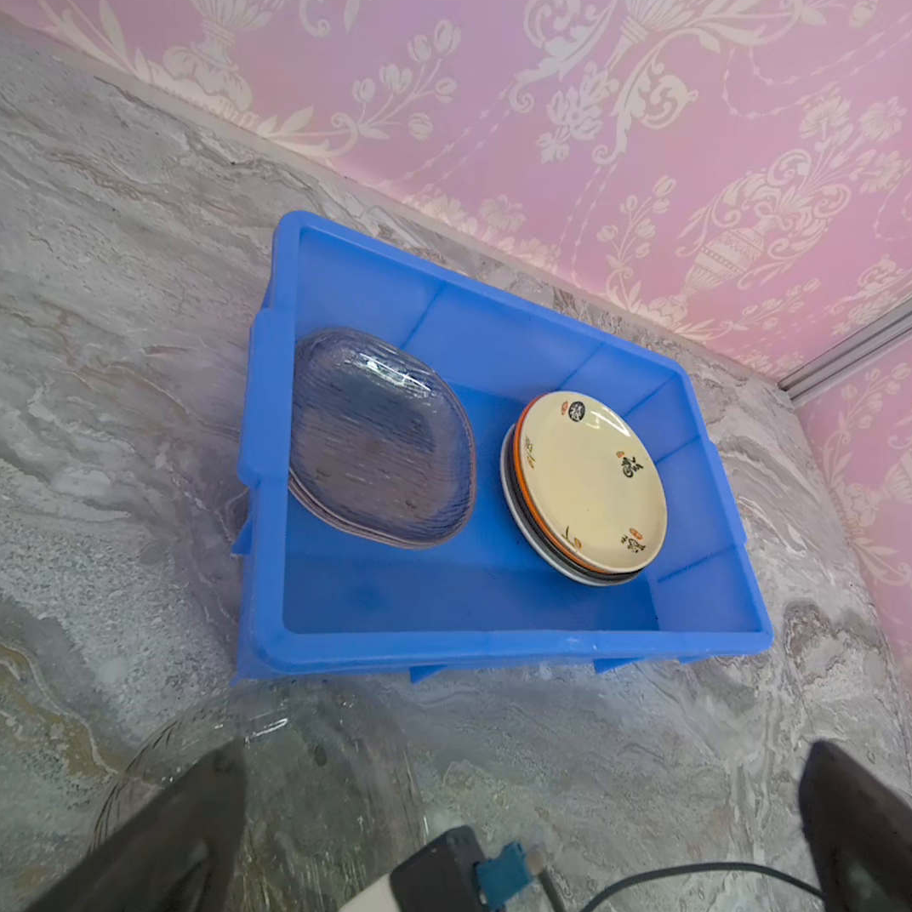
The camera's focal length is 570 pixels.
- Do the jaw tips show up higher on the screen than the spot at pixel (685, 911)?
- Yes.
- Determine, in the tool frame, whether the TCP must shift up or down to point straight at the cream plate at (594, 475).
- In the tool frame, the vertical direction toward the cream plate at (594, 475) is down.
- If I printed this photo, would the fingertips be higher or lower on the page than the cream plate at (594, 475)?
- In the photo, the fingertips appear lower than the cream plate at (594, 475).
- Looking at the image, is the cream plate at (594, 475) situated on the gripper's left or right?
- With the gripper as reference, the cream plate sits to the right.
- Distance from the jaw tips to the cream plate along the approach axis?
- The fingertips would draw level with the cream plate after a forward move of 0.367 metres.
